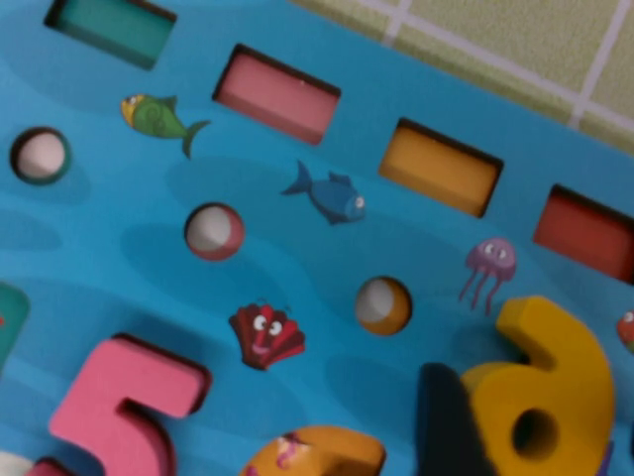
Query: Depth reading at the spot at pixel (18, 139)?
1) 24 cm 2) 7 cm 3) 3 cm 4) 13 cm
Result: 4
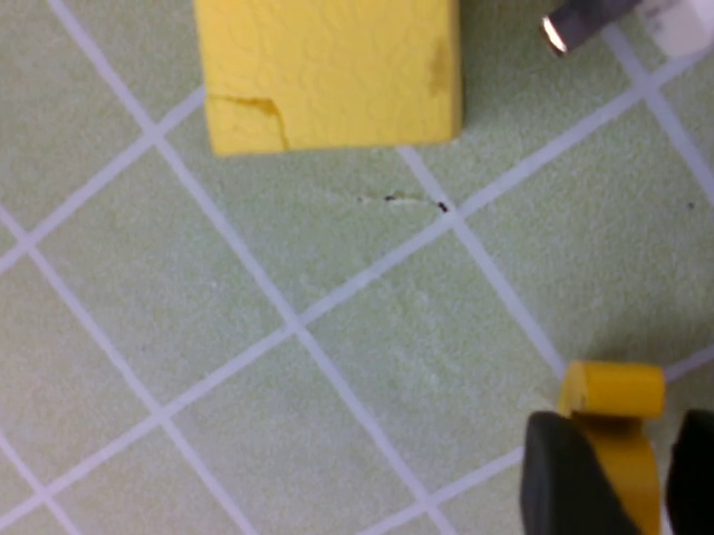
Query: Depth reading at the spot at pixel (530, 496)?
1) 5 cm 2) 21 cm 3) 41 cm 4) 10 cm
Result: 4
